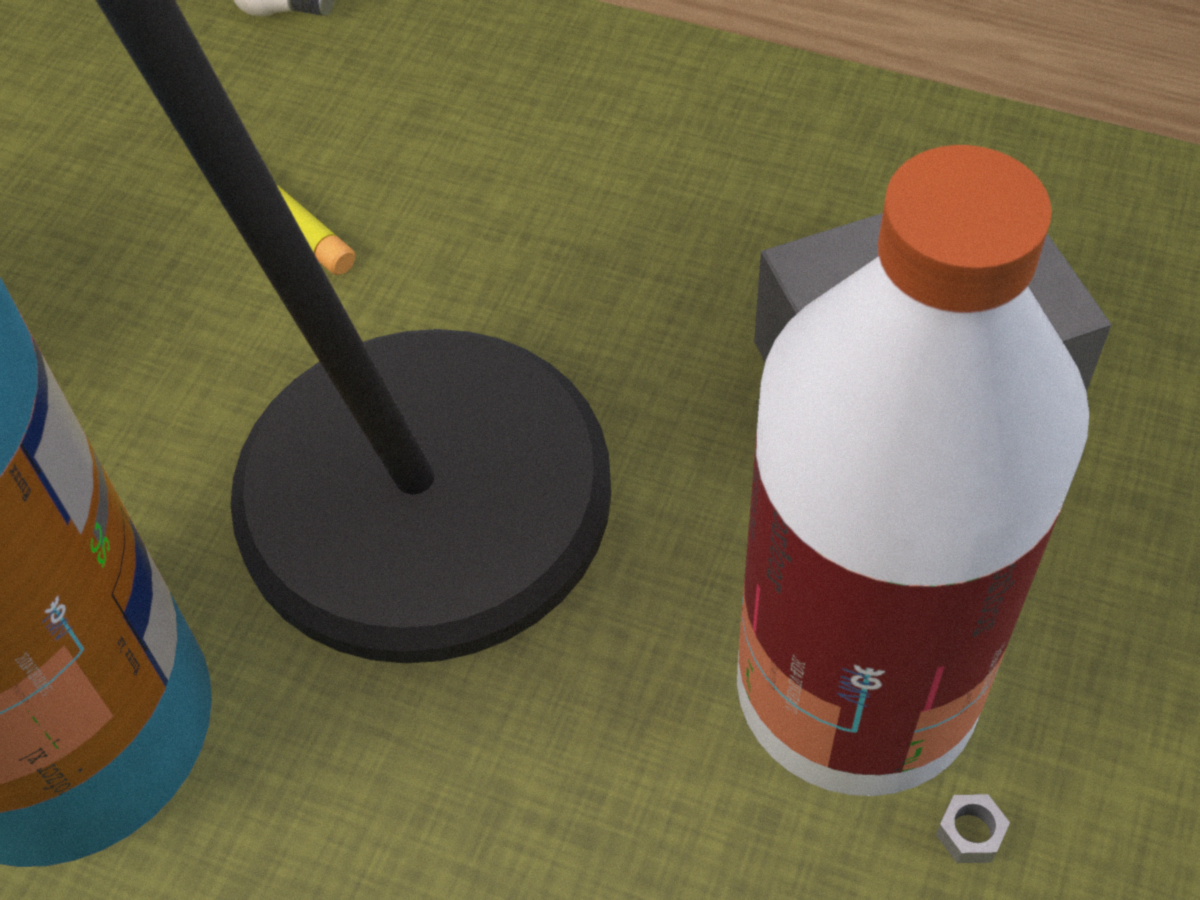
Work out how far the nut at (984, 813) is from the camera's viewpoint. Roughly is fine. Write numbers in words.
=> four hundred thirty-three millimetres
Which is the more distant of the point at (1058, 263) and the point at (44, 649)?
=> the point at (1058, 263)
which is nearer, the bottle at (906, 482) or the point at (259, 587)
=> the bottle at (906, 482)
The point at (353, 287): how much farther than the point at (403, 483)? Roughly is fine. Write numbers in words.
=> seventy-seven millimetres
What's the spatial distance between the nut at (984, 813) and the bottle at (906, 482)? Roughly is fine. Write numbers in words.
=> one hundred fifty-two millimetres
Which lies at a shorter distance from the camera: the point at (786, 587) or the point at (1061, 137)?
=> the point at (786, 587)
